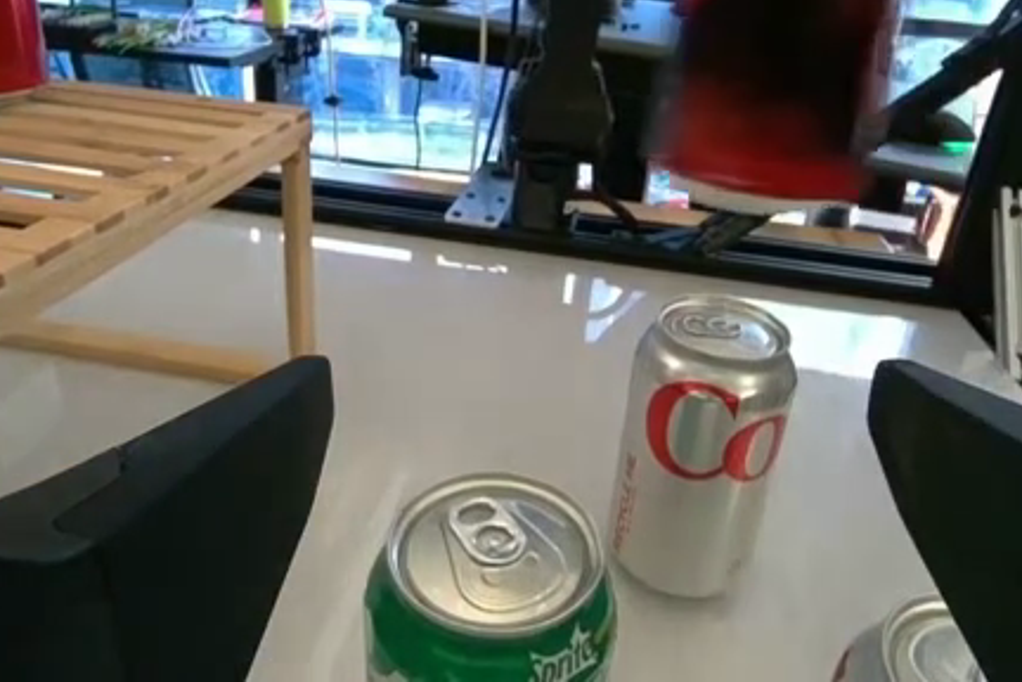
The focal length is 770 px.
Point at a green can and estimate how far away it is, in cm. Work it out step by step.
Pixel: (488, 588)
Edge pixels: (370, 577), (609, 577)
Size in pixels = 609 - 370 = 239 px
True size: about 5.9 cm
Distance from the camera = focal length * true size / size in pixels = 770 * 5.9 / 239 = 19.0 cm
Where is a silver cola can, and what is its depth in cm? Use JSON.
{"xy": [701, 448], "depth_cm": 29.8}
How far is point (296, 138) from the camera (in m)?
0.389
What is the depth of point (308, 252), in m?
0.429
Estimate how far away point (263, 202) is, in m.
0.719
